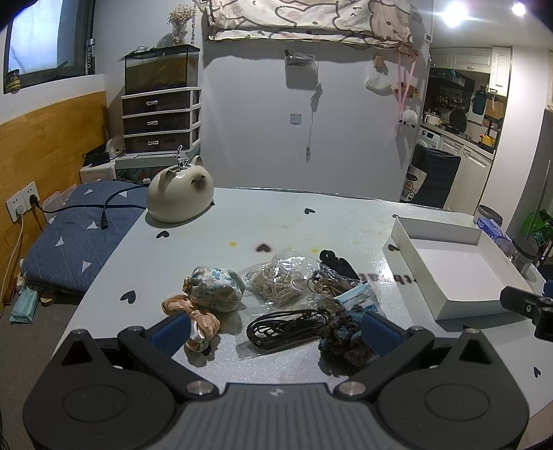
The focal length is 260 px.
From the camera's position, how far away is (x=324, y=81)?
1016mm

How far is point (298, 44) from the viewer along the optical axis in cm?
89.5

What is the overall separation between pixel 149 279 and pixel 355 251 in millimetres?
405

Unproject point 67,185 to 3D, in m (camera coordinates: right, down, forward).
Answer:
(-0.927, -0.301, 0.841)

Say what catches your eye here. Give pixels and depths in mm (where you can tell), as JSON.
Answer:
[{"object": "dark knitted scrunchie", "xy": [346, 341], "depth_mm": 293}, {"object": "black scrunchie", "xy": [334, 260], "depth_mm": 440}, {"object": "blue floral scrunchie", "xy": [216, 289], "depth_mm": 328}, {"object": "bagged black cord", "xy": [287, 329]}]

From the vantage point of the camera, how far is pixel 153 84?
0.837m

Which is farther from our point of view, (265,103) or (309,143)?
(309,143)

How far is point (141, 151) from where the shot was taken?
3.222ft

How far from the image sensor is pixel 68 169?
0.824 metres

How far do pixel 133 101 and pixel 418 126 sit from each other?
55.46 inches

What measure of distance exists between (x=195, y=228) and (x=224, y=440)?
0.534 metres

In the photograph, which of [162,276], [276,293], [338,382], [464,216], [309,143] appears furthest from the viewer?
[309,143]

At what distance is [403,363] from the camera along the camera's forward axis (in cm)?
6.8

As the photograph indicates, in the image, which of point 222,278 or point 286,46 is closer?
point 222,278

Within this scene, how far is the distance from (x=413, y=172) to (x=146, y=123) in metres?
1.451

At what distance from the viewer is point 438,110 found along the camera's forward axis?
2601 mm

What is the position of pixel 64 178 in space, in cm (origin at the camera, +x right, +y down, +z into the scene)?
(-92.4, -32.5, 80.6)

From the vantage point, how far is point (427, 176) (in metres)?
1.335
